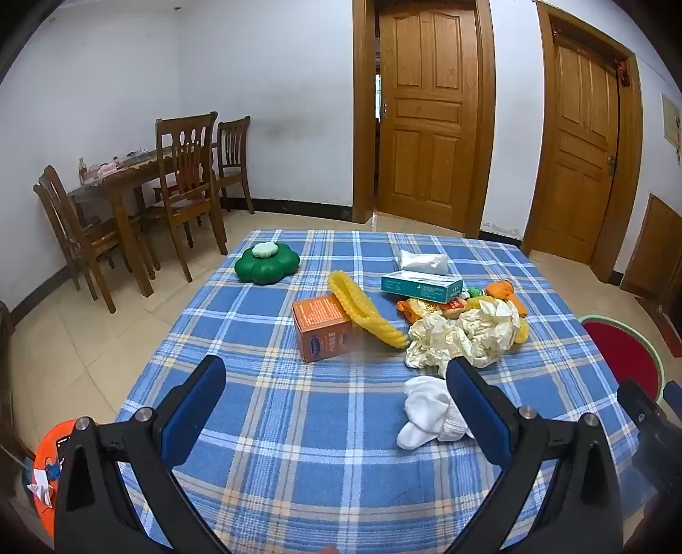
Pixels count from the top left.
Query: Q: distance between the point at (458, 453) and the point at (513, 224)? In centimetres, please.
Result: Around 189 centimetres, point to point.
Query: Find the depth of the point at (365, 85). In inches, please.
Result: It's about 57 inches away.
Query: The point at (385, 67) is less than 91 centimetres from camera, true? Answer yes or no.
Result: no
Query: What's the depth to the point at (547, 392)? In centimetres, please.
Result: 19 centimetres, roughly.
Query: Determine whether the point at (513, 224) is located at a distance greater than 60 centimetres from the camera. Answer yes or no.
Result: yes
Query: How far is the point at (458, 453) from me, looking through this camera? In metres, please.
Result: The depth is 0.16 metres.
